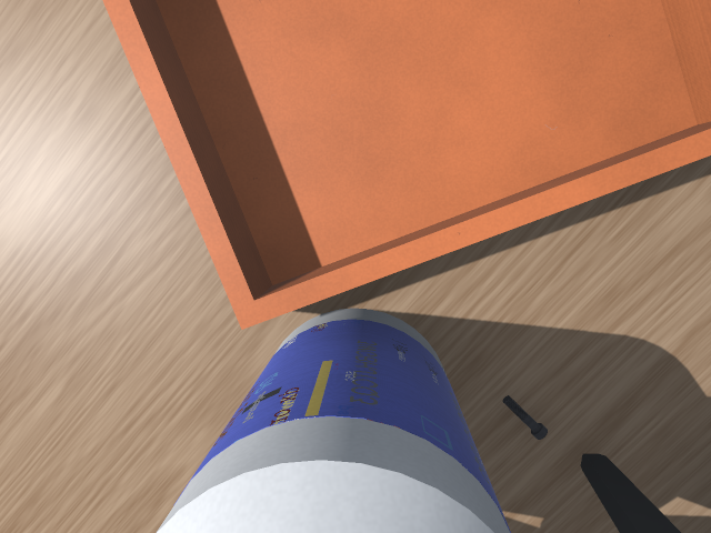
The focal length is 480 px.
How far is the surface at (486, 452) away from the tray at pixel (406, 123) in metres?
0.108 m.
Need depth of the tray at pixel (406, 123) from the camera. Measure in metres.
0.142 m.
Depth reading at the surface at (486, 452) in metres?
0.158 m.
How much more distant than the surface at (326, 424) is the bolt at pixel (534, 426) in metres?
0.079 m.
